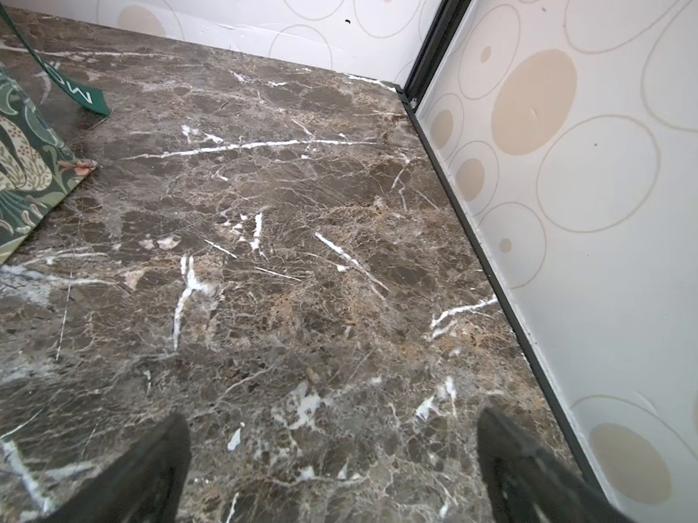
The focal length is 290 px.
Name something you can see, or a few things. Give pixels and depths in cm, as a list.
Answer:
- spotted wall (595, 180): 29.9 cm
- brown marble tabletop (278, 204): 28.3 cm

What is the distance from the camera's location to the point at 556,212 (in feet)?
1.086

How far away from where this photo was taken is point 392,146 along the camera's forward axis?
393 millimetres

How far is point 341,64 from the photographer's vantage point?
0.487 m

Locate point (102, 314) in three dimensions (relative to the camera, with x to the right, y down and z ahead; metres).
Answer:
(-0.166, 0.033, 0.187)

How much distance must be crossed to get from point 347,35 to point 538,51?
268 millimetres

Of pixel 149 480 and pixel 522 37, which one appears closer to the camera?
pixel 149 480

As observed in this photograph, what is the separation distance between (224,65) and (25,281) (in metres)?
0.324

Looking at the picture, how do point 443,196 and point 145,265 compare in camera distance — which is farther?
point 443,196

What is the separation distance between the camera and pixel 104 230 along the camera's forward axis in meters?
0.215

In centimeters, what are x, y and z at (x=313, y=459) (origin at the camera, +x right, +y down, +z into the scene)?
(-2.3, 11.7, 18.4)

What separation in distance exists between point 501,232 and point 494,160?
9.1 cm

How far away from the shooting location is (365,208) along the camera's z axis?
315 mm

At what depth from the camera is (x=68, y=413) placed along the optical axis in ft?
0.514

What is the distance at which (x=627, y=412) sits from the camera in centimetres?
27.6

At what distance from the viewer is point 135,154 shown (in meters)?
0.260

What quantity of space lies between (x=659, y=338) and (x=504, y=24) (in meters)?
0.373

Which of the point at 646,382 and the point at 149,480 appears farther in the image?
the point at 646,382
